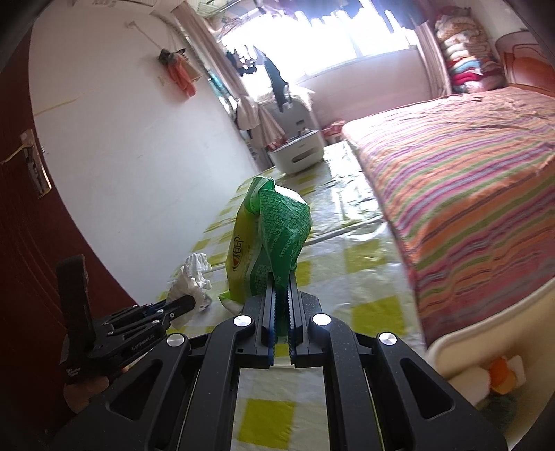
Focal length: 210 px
<question>What is the maximum extent of the white container seen at column 301, row 152? Answer in cm. Format: JSON</question>
<answer>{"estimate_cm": 19.5}</answer>
<question>how far away is the green bag from the camera in this shot
Answer in cm. Format: JSON</question>
<answer>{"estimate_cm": 12.2}</answer>
